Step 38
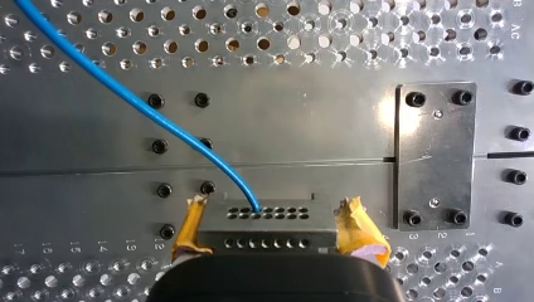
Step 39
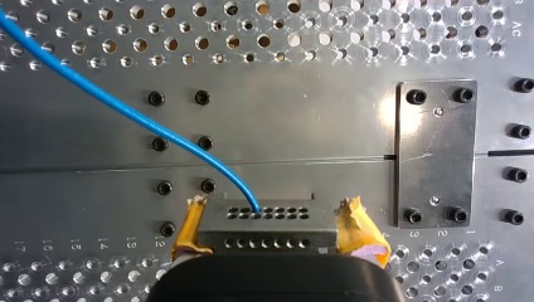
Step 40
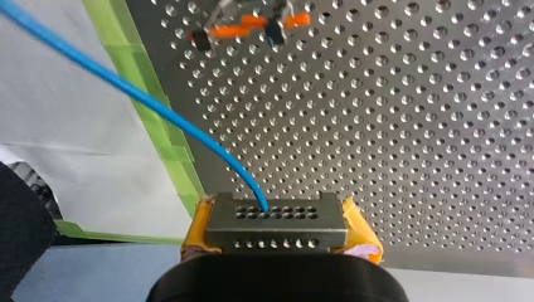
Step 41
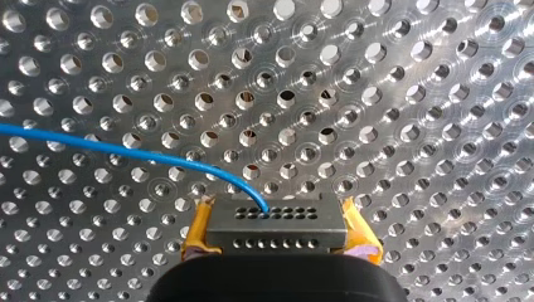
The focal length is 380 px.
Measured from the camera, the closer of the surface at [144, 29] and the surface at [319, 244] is the surface at [319, 244].
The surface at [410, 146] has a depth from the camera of 7.6 inches.
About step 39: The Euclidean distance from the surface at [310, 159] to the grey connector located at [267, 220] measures 5.9 inches.
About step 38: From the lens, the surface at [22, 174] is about 10.3 inches away.
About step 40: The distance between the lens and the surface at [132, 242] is 26.2 inches.
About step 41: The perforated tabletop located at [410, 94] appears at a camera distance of 7.1 inches.
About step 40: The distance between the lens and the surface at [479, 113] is 12.6 inches.
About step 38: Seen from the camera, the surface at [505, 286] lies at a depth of 10.9 inches.
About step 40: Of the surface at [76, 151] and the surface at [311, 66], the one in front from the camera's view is the surface at [311, 66].
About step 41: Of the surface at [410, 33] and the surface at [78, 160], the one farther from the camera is the surface at [78, 160].
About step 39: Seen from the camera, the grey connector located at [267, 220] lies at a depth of 4.5 inches.
